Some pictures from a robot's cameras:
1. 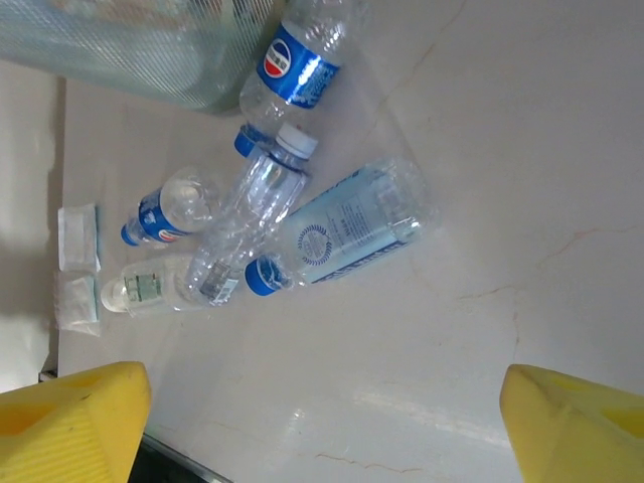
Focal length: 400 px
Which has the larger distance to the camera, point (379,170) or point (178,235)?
Point (178,235).
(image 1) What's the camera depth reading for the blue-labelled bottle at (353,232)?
0.264 m.
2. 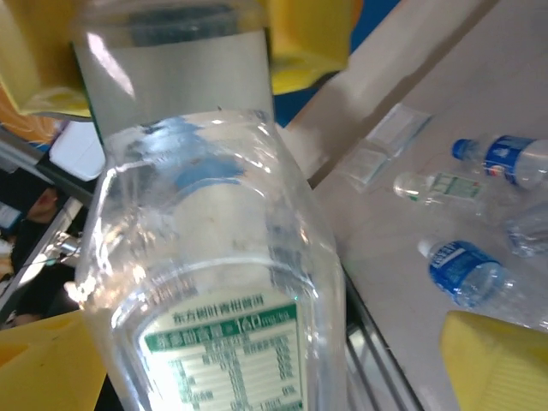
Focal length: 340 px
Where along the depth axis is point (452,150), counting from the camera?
0.484 m.
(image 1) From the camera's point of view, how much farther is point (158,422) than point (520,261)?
0.220 m.
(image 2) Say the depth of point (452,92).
0.600 m.
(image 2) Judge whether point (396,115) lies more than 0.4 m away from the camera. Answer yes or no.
Yes.
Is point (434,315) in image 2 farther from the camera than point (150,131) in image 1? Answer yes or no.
No.
